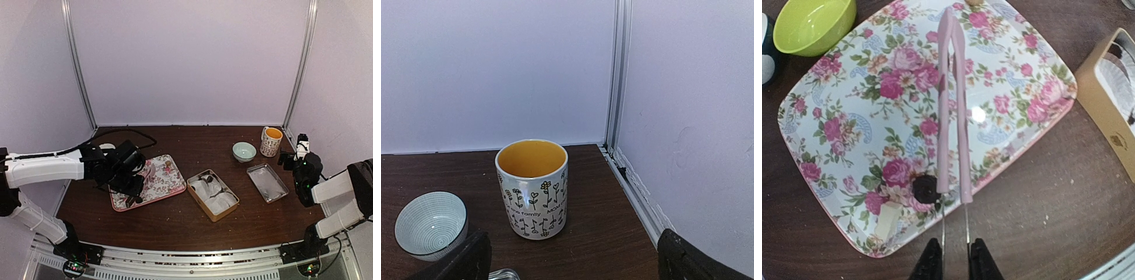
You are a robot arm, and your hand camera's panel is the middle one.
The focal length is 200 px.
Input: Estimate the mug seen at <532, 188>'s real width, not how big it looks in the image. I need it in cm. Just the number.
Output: 8
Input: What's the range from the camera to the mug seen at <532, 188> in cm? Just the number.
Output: 20
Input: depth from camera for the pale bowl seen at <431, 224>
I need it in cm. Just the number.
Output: 23
